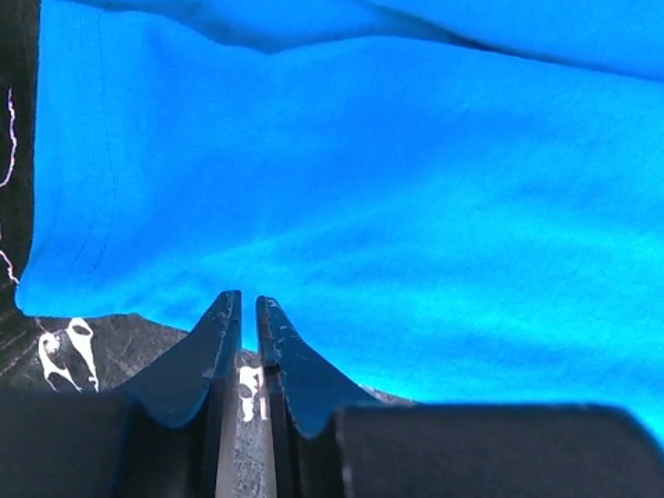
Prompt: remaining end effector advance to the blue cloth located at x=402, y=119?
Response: 0.018 meters.

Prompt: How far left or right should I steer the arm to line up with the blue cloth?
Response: 0.035 meters to the right.

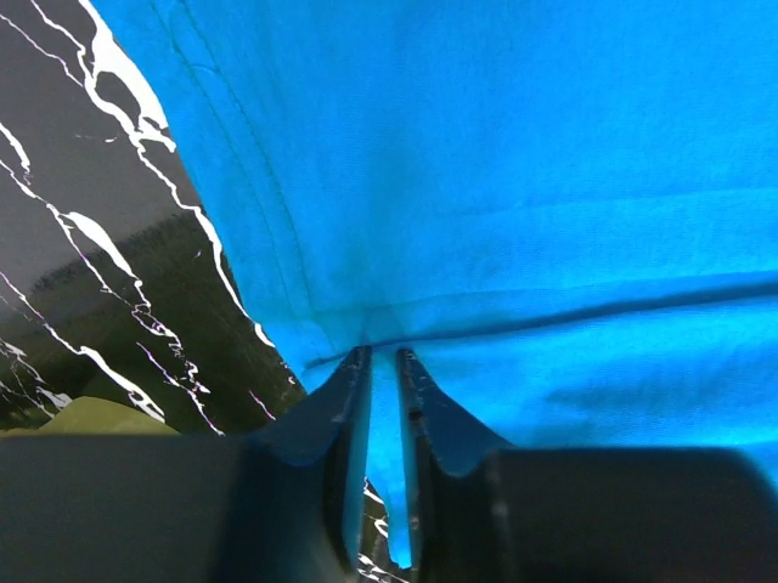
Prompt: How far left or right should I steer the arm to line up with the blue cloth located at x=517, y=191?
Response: 0.030 meters to the right.

